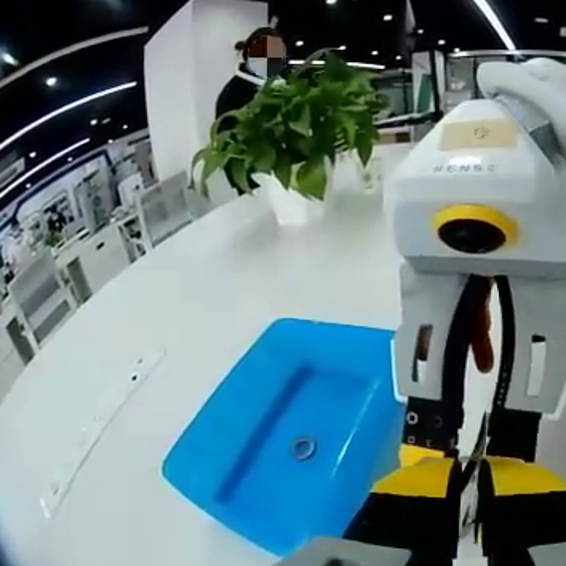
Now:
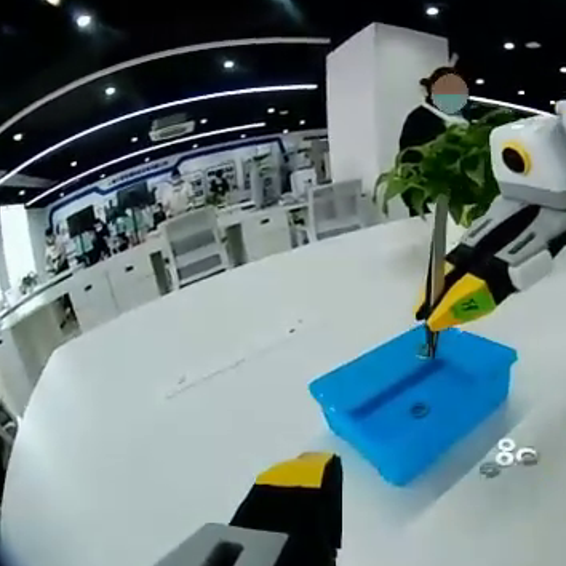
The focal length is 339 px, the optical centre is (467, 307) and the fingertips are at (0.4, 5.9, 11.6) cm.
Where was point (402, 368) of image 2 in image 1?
[266, 394]
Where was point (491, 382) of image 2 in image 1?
[376, 377]
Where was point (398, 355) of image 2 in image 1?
[258, 378]
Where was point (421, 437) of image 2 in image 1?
[313, 488]
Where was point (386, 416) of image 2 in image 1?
[262, 474]
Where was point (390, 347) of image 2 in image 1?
[246, 369]
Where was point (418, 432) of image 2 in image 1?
[308, 482]
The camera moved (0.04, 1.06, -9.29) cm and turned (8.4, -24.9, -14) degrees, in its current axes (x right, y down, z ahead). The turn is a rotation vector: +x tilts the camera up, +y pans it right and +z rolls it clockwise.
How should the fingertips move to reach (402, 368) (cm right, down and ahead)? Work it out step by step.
In image 1: (266, 394)
Lens distortion: large, but it has little effect on this depth
With the camera's turn undone = (266, 394) rotated by (-8.4, 24.9, 14) degrees = (410, 402)
Shift in y = 402 - 368 = 34 px
Pixels from centre = 402 - 307 = 95 px
Depth = (focal length * move down - pixels from centre * move ahead) / shift = (339 * 1.06 - 95 * (-9.29)) / 34 = (359.34 - (-882.55)) / 34 = 1241.89 / 34 = 36.5 cm
Right of the camera ~ -7.2 cm
Down from the camera ~ 6.8 cm
Offset = (right, down, depth) - fingertips = (-7.2, 6.8, 36.5) - (0.4, 5.9, 11.6) = (-7.6, 0.9, 24.9) cm
If I closed now, would that point be between the fingertips? no
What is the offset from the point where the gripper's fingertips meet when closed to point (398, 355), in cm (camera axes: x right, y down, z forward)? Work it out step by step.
In image 1: (258, 378)
Lens distortion: large, but it has little effect on this depth
With the camera's turn undone = (258, 378) rotated by (-8.4, 24.9, 14) degrees = (408, 386)
Shift in y = 386 - 355 = 31 px
Pixels from centre = 386 - 307 = 79 px
Depth = (focal length * move down - pixels from centre * move ahead) / shift = (339 * 1.06 - 79 * (-9.29)) / 31 = (359.34 - (-733.91)) / 31 = 1093.25 / 31 = 35.3 cm
Right of the camera ~ -7.3 cm
Down from the camera ~ 5.2 cm
Offset = (right, down, depth) - fingertips = (-7.3, 5.2, 35.3) - (0.4, 5.9, 11.6) = (-7.7, -0.7, 23.7) cm
If I closed now, would that point be between the fingertips? no
